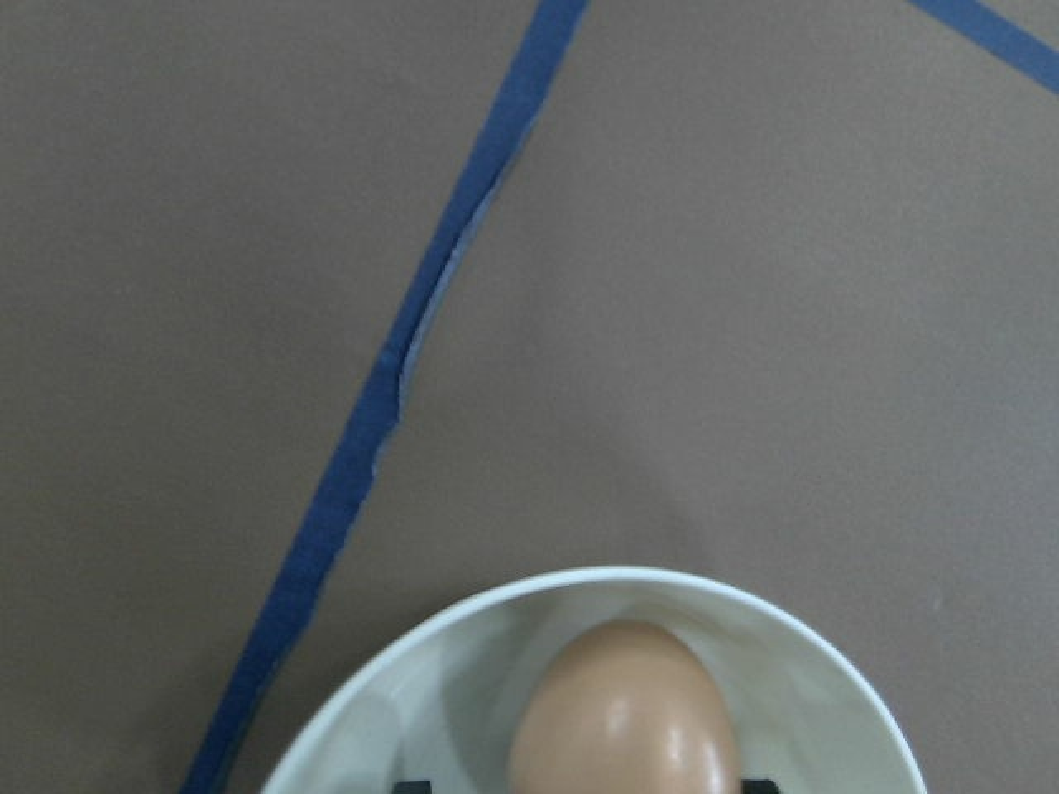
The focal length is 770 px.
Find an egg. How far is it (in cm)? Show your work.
Pixel: (624, 720)
Edges: (528, 707), (725, 707)
Apparent size = 725 − 528 = 197 px
Actual size ≈ 4.1 cm
Distance from the camera = focal length × actual size / apparent size = 770 × 4.1 / 197 = 16.0 cm
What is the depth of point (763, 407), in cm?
18.2
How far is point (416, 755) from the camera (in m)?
0.166
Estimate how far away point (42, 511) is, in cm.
15.3
